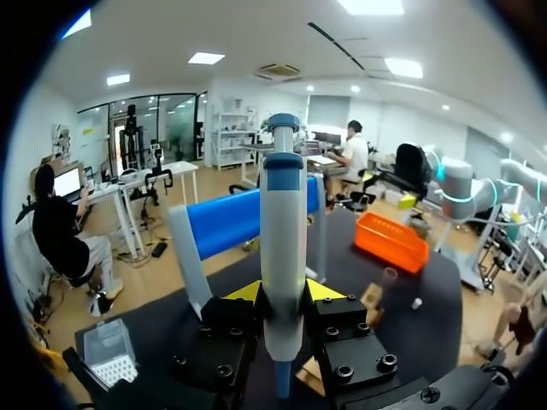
From this vantage point, how far off is the pipette at (284, 222)? 9 cm or so.
what is distance of the surface at (202, 256) to the camera Estimated at 21 cm.
What's the camera's distance to the surface at (241, 91)? 402 cm from the camera.
Depth reading at the surface at (192, 289)? Approximately 20 cm.
What's farther from the viewpoint: the surface at (152, 278) or the surface at (223, 123)? The surface at (223, 123) is the more distant one.
Please estimate how far the surface at (152, 278) lies from the pipette at (284, 222). 168 cm
Distance from camera: which is greater, the surface at (287, 99) or the surface at (144, 242)? It's the surface at (287, 99).
